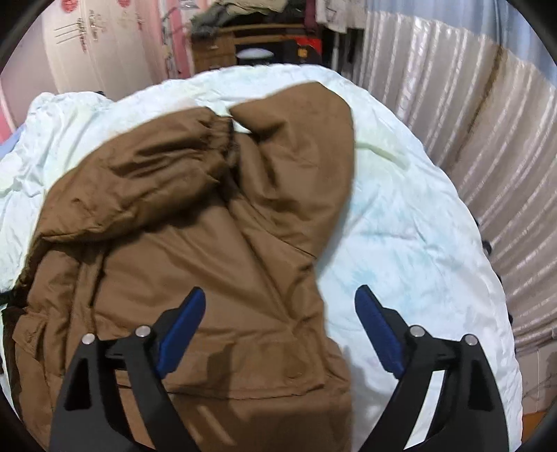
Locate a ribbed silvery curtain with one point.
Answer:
[470, 121]

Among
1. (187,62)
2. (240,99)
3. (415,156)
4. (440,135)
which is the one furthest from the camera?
(187,62)

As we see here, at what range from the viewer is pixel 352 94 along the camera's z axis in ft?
1.59

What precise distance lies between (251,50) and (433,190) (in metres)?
1.95

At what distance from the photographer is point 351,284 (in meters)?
0.21

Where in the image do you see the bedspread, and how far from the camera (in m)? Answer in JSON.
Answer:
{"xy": [417, 243], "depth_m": 0.214}

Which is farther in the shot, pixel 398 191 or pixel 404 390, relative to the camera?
pixel 398 191

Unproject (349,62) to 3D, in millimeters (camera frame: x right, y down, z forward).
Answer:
(749, -1730, 1563)

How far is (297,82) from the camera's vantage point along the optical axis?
1.768ft

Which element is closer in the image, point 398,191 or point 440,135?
point 398,191

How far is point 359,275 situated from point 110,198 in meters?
0.28

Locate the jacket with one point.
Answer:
[180, 250]

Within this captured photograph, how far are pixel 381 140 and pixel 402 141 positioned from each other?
64mm

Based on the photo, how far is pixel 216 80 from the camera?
0.58 m

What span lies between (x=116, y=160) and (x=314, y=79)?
628mm

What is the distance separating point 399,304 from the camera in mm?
182

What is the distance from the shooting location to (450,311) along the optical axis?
0.16 meters

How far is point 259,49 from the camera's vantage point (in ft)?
4.50

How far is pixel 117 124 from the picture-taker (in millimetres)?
488

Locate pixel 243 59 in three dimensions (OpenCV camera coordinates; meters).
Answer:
(-0.287, -1.535, 1.422)
